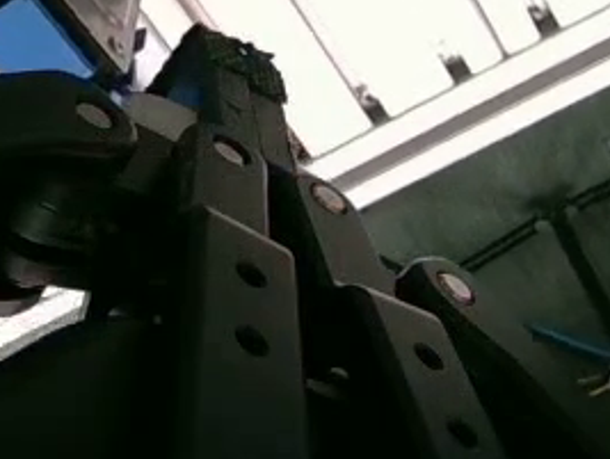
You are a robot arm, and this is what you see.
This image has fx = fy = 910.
Question: How big is the depth gap between pixel (204,33) and pixel (423,391)? A rough figure will do.
Answer: 3 inches

Question: Give me the depth of pixel (327,21). A rough figure will do.
Answer: 15 inches

Question: How do pixel (140,129) and pixel (220,352) compare, which is closer to the camera?
Answer: pixel (220,352)

Question: I'd like the distance from the camera to pixel (275,380). A rough figure will do.
Answer: 3 inches

Question: Camera distance of pixel (368,334)? A rough figure will do.
Answer: 4 inches

Question: distance from pixel (140,129) to pixel (275,380)? A rough figure will do.
Answer: 2 inches

Question: Find the real distance, not the image one, between pixel (327,21) and pixel (368,334). A rough figure will do.
Answer: 12 inches

